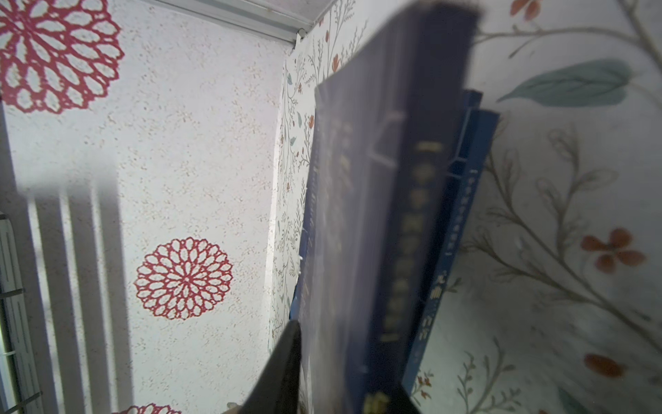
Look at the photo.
what's the real distance the surface at (x=212, y=232) to the surface at (x=505, y=160)
19.5 inches
Using depth, how far is the surface at (x=257, y=79) from the surface at (x=465, y=335)?
18.9 inches
Out of the surface at (x=465, y=335) and the surface at (x=257, y=79), which is closer in?
the surface at (x=465, y=335)
What's the 3D distance the surface at (x=202, y=154) to the surface at (x=558, y=267)?
19.2 inches
how far away is the surface at (x=558, y=267) from the camera in this shot
3.2 inches
How far away does the surface at (x=505, y=160) sit from the point where this was shot?
3.7 inches
